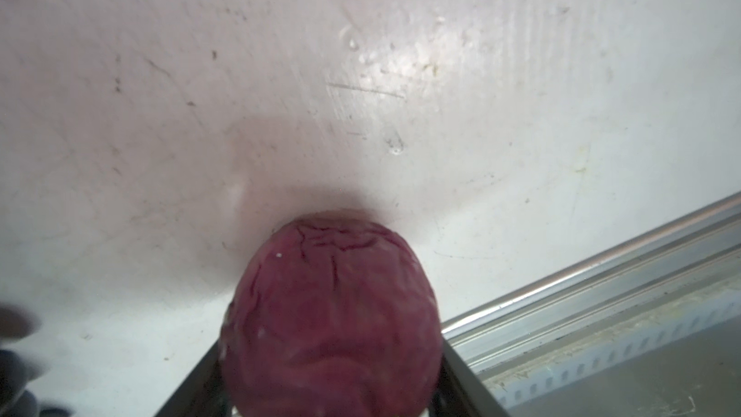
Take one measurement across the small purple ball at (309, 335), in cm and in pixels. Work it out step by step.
True size ≈ 5.4 cm
Edge pixels: (220, 335), (441, 335)
Apparent size = 441 − 220 = 221 px
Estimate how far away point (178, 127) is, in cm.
7.6
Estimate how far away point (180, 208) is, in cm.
8.8
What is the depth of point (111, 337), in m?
0.11
